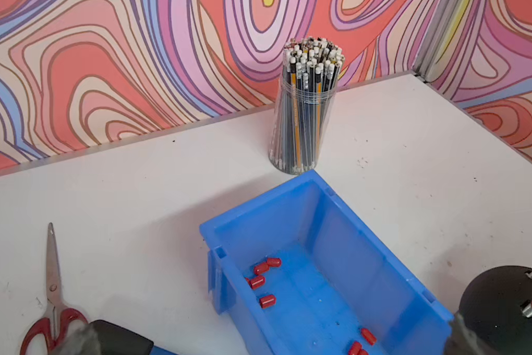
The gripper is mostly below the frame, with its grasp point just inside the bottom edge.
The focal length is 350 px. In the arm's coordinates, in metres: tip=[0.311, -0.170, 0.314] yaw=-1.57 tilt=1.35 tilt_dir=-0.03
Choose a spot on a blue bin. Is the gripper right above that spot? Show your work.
Blue bin: pixel (342, 286)
Going straight down, the gripper lands: below the image
Error right in the image ≈ 0.129 m
Error up in the image ≈ 0.185 m
Image right, in the arm's axes = (cos(yaw), sin(yaw)) = (cos(-1.57), sin(-1.57)) = (0.001, -1.000)
Image up, in the arm's axes = (-sin(yaw), cos(yaw)) = (1.000, 0.001)
Move = error right × image right + error up × image up = 0.129 × (0.001, -1.000) + 0.185 × (1.000, 0.001) = (0.185, -0.129) m
New position = tip + move = (0.311, -0.170) + (0.185, -0.129) = (0.496, -0.299) m
Length of the move = √(0.185² + (-0.129)²) = 0.226 m
Lined up (within 0.02 m)? 0.226 ≥ 0.02, so no
